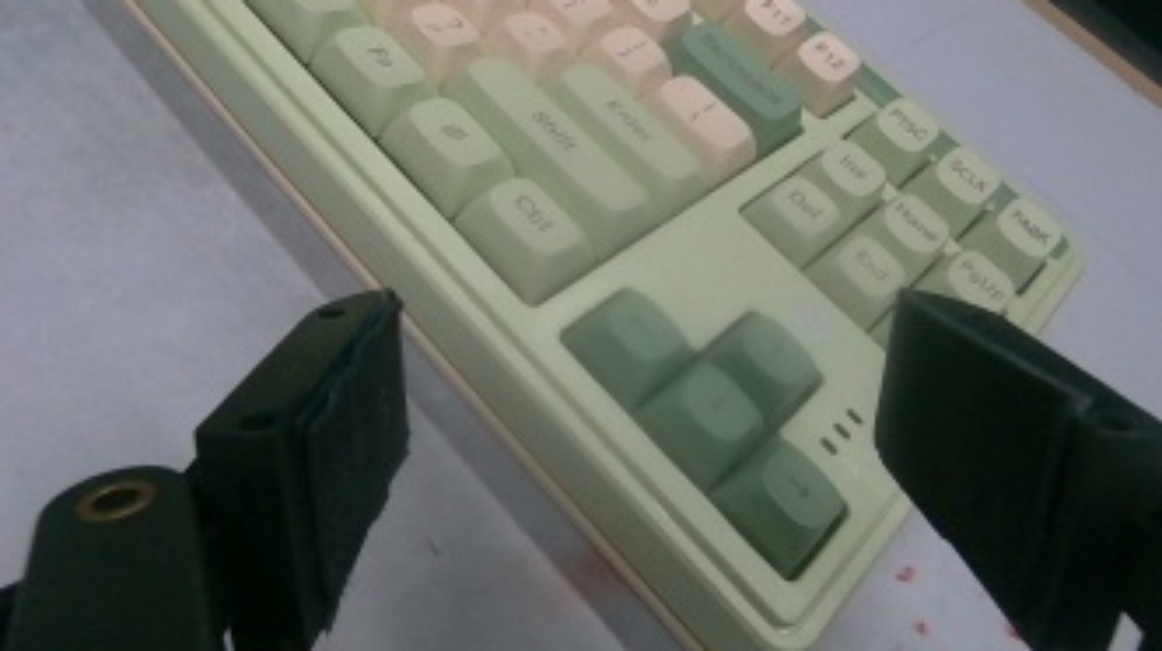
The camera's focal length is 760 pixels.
Input: Measure the width of the Ctrl key at pixel (516, 222) from the image. In metres, please. Round it. Number only.
Output: 0.02
